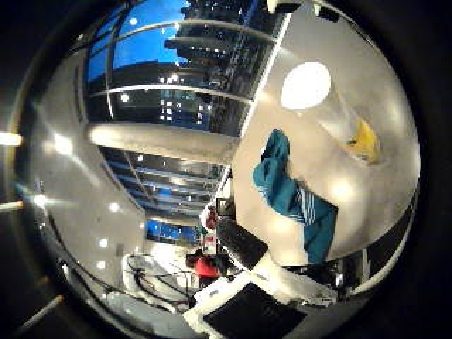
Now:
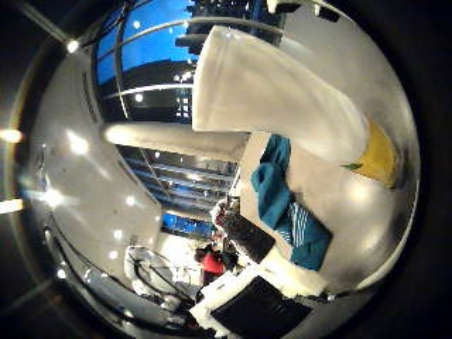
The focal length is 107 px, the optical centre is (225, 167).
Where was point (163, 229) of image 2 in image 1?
[148, 236]
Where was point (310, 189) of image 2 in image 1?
[311, 177]
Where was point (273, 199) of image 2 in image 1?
[279, 188]
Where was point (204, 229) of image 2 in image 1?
[190, 235]
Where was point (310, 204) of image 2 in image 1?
[312, 188]
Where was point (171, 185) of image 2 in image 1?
[155, 190]
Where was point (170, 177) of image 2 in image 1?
[154, 181]
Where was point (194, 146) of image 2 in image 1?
[182, 148]
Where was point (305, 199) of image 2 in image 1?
[308, 185]
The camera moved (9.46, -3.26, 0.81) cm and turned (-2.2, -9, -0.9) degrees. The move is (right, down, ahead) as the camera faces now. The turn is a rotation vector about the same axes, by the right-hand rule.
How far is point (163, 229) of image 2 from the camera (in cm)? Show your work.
Match in image 1: (148, 236)
Lens distortion: too large to triangulate
Depth by eye ~ 552.9 cm
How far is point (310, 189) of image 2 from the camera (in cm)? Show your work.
Match in image 1: (311, 177)
Lens distortion: too large to triangulate
Depth by eye ~ 22.7 cm
